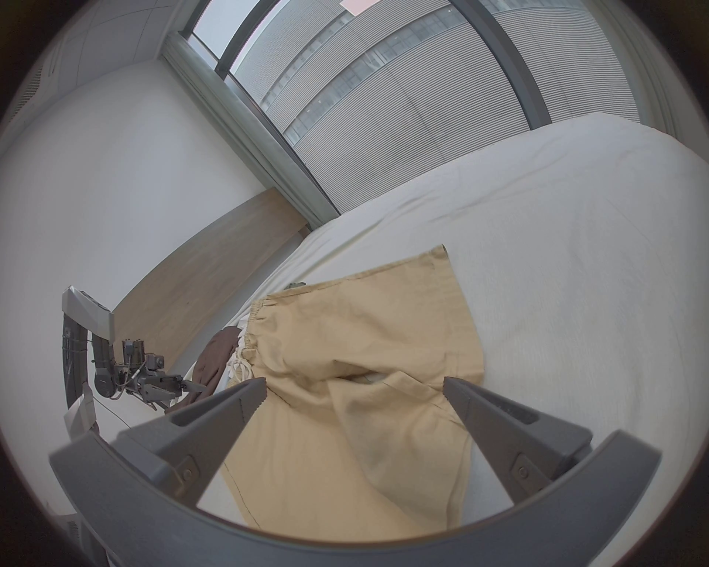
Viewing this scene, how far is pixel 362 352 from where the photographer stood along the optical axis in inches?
7.73

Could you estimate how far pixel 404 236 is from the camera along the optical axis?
1.361 ft

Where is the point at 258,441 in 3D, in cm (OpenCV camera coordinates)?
(-14.0, 22.9, 21.3)

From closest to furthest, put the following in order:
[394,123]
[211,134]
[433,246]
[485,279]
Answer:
[485,279] → [433,246] → [394,123] → [211,134]

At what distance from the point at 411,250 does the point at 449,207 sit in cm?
16.0

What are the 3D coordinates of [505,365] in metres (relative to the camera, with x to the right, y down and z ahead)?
(0.122, 0.065, 0.122)

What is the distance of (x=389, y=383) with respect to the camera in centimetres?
13.5

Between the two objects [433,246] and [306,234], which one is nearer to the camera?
[433,246]

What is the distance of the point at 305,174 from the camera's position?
118.1 cm

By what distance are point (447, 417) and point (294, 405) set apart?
0.202 m

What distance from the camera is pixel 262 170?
3.859 feet

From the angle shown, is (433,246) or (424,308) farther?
(433,246)

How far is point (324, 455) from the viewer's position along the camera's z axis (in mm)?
156

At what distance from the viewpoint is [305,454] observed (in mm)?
166

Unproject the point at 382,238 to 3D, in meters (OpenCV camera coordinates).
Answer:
(0.073, -0.118, 0.483)

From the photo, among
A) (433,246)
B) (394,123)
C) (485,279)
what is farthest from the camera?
(394,123)

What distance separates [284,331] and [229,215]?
3.316ft

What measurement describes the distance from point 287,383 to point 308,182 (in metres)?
1.275

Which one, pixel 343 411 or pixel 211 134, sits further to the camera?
pixel 211 134

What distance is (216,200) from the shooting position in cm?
101.0

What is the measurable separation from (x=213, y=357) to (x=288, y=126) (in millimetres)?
1443

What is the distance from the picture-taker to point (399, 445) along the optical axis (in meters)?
0.106

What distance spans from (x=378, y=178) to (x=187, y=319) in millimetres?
1335
